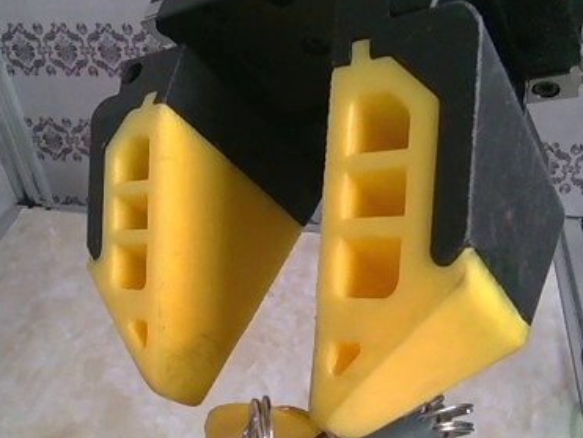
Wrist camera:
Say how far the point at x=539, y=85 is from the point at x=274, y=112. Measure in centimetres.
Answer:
6.3 centimetres or so.
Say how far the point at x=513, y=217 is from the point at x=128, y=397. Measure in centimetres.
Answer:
57.4 centimetres or so.
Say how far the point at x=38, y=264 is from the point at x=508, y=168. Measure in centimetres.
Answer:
76.2 centimetres or so.
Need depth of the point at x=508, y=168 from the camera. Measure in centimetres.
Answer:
Approximately 10.0 centimetres.
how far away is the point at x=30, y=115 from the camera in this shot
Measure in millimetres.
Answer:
Close to 853 millimetres.
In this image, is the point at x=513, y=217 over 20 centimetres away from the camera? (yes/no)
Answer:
no
